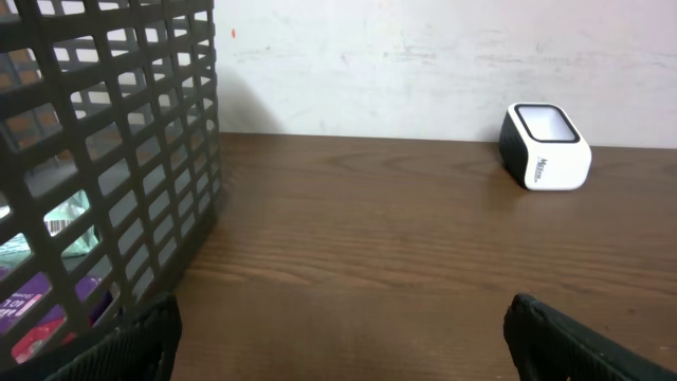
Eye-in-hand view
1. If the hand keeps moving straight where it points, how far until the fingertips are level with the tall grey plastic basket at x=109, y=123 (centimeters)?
11.5
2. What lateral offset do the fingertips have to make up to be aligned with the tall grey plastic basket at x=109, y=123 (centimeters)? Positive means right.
-12.8
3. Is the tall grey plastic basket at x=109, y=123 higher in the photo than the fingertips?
yes
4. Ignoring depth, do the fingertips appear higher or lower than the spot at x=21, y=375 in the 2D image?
higher
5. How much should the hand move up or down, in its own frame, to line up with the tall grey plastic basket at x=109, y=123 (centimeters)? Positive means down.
-2.3
